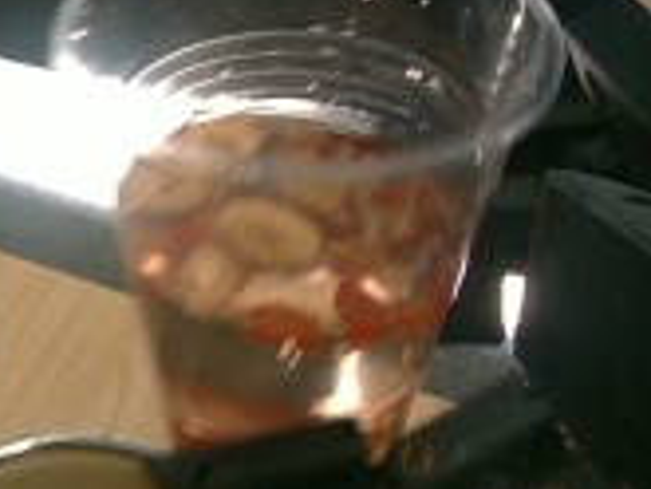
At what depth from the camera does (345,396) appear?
0.15 metres

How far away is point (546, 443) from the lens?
6.13 inches

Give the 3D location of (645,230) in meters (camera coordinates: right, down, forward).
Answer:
(0.030, -0.002, 0.089)

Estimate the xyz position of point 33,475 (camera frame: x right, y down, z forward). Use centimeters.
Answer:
(-7.4, 5.9, 21.1)

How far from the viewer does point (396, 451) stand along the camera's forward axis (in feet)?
0.49

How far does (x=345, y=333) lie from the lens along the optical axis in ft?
0.43

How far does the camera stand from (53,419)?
14.63 inches

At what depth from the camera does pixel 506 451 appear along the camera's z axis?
0.498 ft

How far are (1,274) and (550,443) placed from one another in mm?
344

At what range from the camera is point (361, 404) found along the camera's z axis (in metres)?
0.15

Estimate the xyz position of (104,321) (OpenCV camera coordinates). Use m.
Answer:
(-0.110, 0.039, 0.419)

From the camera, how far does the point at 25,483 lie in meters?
0.21

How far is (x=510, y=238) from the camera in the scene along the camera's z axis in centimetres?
18.9
